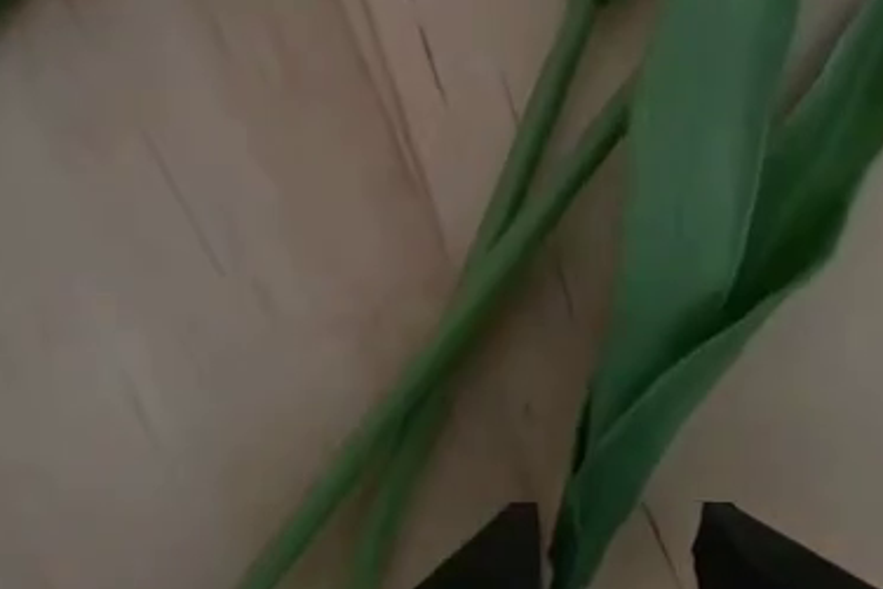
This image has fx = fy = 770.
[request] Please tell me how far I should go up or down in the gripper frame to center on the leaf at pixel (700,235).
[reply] up by 42 millimetres
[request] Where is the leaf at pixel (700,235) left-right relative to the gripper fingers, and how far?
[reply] right by 8 millimetres
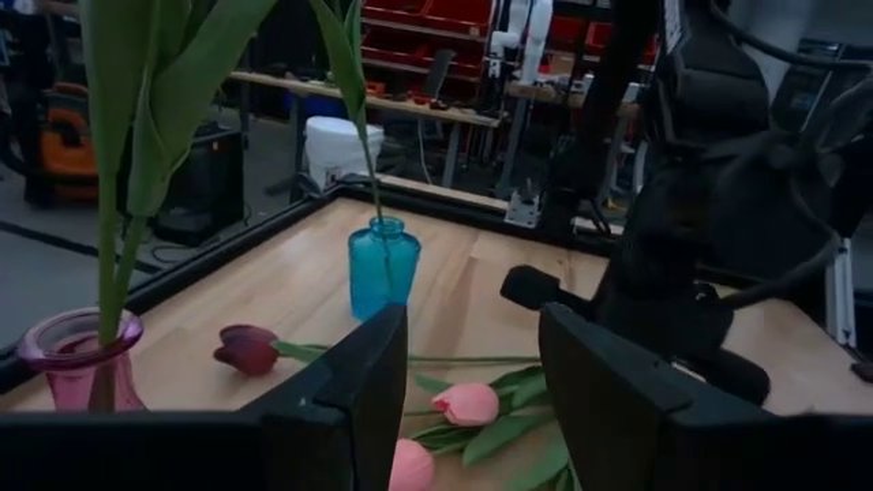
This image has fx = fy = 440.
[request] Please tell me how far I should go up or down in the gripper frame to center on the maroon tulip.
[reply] down by 135 millimetres
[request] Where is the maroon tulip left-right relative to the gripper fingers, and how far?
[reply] left by 159 millimetres
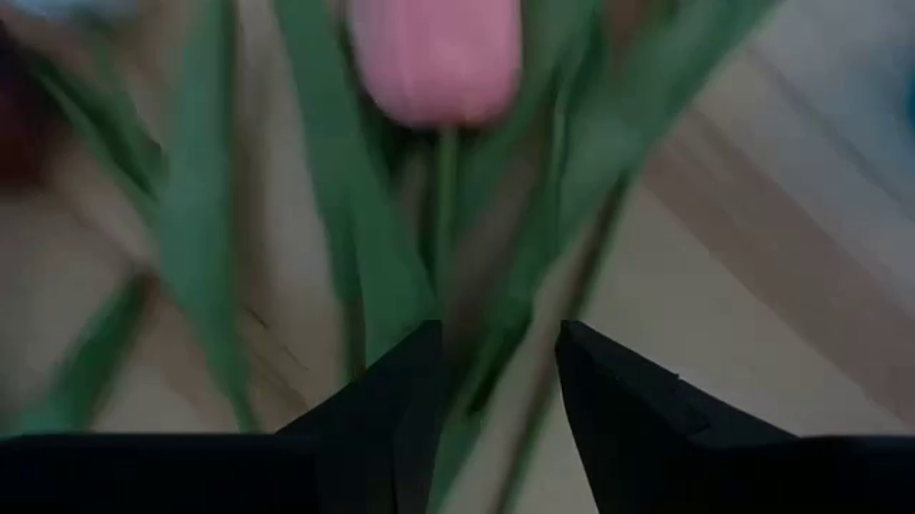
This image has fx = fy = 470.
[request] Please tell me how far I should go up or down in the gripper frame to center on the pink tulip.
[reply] up by 61 millimetres
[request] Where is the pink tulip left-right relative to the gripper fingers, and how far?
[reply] left by 16 millimetres
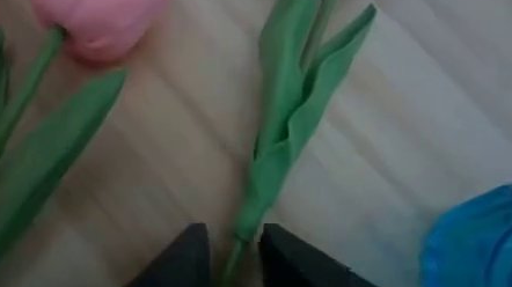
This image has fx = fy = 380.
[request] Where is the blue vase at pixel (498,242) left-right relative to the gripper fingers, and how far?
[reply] right by 62 millimetres
